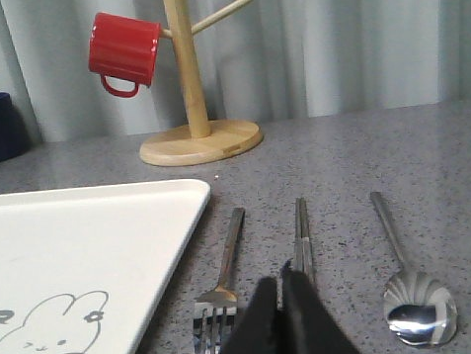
Input: The fork located at (225, 272) vs. the tray located at (71, 238) — which is nearer the gripper? Answer in JSON.
Output: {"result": "fork"}
Input: Is the spoon located at (418, 310) positioned to the left or right of the gripper in this frame? Answer in JSON.
Output: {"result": "right"}
Input: What's the along-axis gap between the gripper tips and the chopsticks located at (302, 229), in cm? No need to be exact. Answer in JSON.
Output: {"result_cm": 23}
Input: Tell me if the tool tip is pointed at the chopsticks located at (302, 229) with no more than 4.8 cm of miss. Answer in JSON.
Output: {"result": false}
